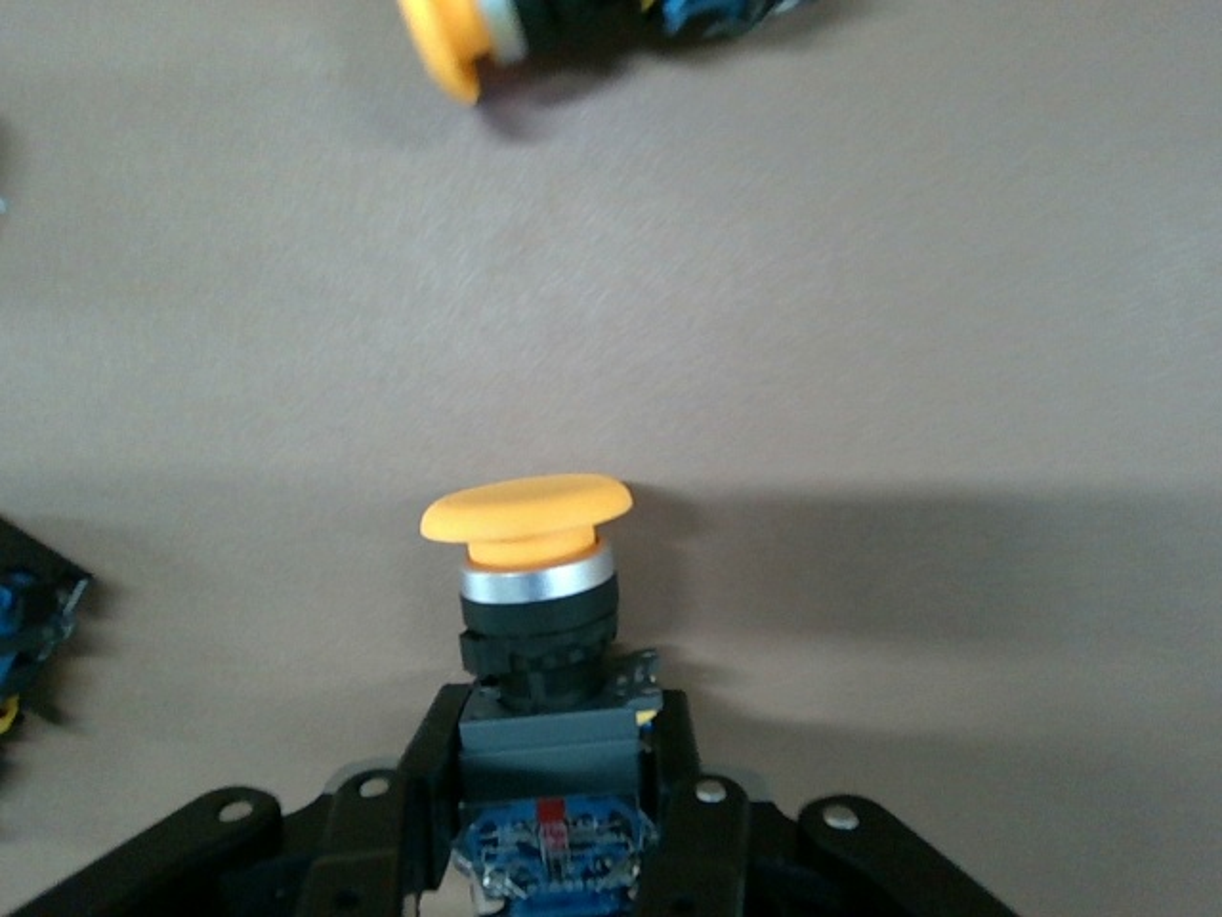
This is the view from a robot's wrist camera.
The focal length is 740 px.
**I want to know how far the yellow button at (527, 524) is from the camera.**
5.3 inches

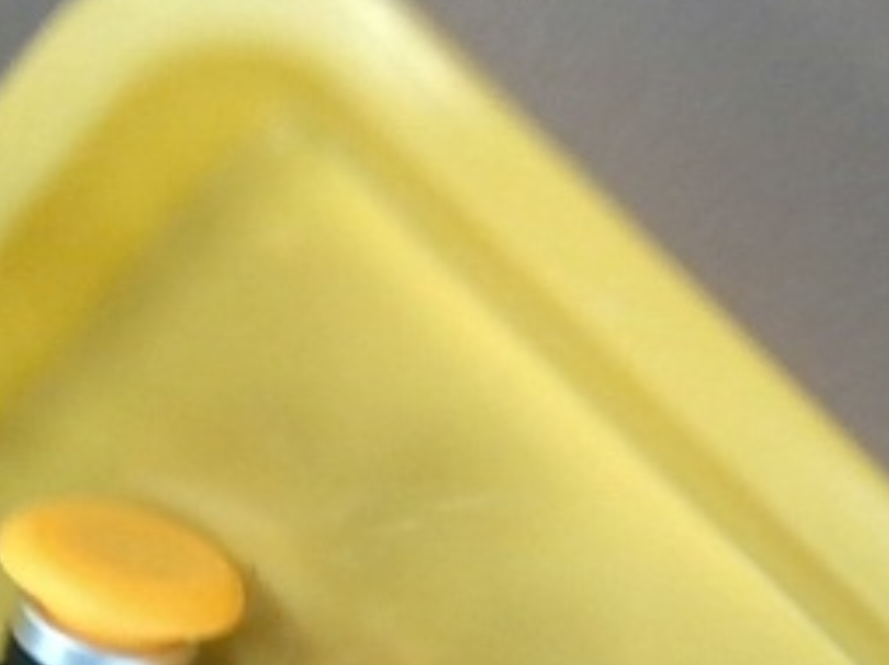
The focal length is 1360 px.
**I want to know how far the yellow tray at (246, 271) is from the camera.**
9.0 inches

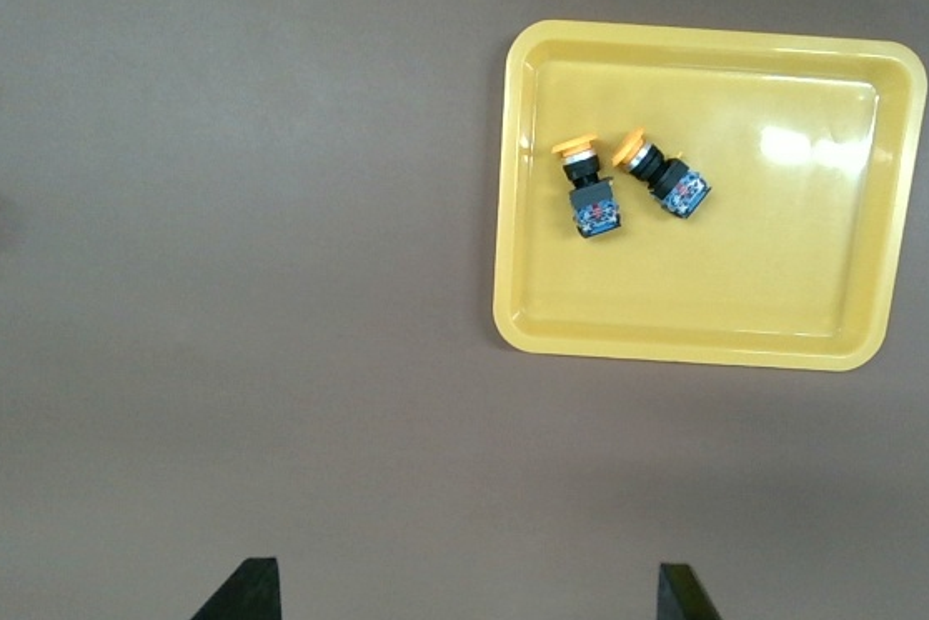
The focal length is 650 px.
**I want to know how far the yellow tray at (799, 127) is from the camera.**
21.1 inches

